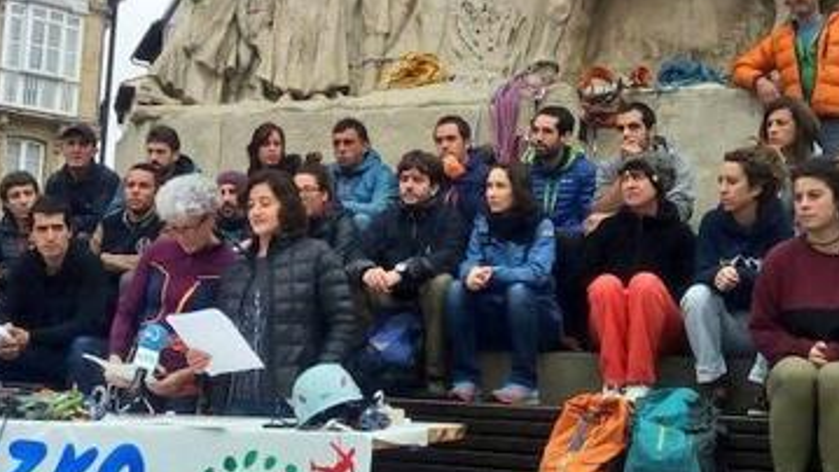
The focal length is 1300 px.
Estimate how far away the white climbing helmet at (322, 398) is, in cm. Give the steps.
Edge pixels: (289, 398), (365, 398)
Actual size ≈ 25.6 cm
Size in pixels = 365 − 289 = 76 px
Depth = focal length × actual size ÷ size in pixels = 1300 × 25.6 ÷ 76 = 437.9 cm
